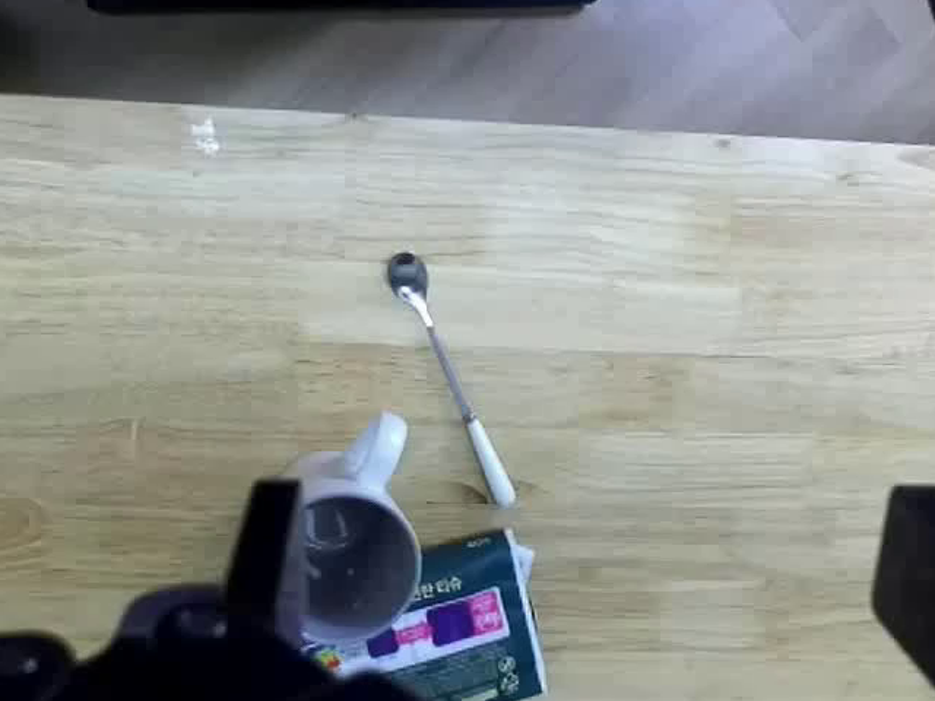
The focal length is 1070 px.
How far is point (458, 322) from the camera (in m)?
0.670
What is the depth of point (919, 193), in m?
0.689
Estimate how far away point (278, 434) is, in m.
0.670
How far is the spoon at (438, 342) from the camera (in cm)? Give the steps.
Real size ≈ 17.5 cm
Edges: (397, 255), (514, 500)
Size in pixels = sqrt((514 - 397)^2 + (500 - 255)^2) = 272 px
Depth = focal length * real size / size in pixels = 1070 * 17.5 / 272 = 68.8 cm
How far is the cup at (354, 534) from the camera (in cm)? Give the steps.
Real size ≈ 10.6 cm
Edges: (346, 450), (365, 637)
Size in pixels = sqrt((365 - 346)^2 + (637 - 450)^2) = 188 px
Depth = focal length * real size / size in pixels = 1070 * 10.6 / 188 = 60.3 cm
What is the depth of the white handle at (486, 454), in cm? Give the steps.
Real size ≈ 6.1 cm
Edges: (473, 419), (507, 506)
Size in pixels = sqrt((507 - 473)^2 + (506 - 419)^2) = 93 px
Depth = focal length * real size / size in pixels = 1070 * 6.1 / 93 = 70.2 cm
